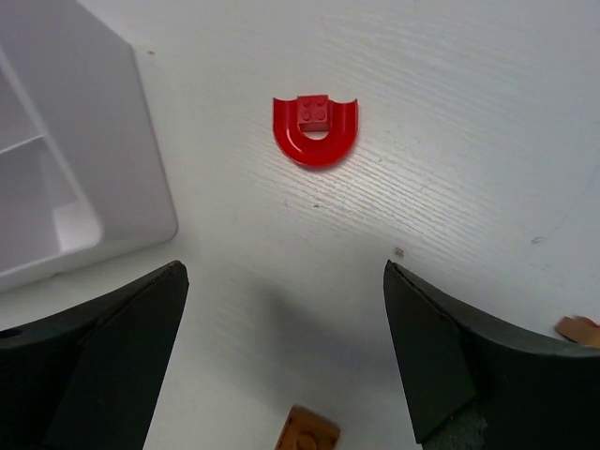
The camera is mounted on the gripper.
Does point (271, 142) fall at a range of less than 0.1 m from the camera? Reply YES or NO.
NO

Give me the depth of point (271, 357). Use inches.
9.0 in

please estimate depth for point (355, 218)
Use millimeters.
217 mm

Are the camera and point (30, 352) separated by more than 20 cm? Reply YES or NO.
NO

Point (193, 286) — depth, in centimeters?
23.8 cm

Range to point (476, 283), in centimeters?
20.4 cm

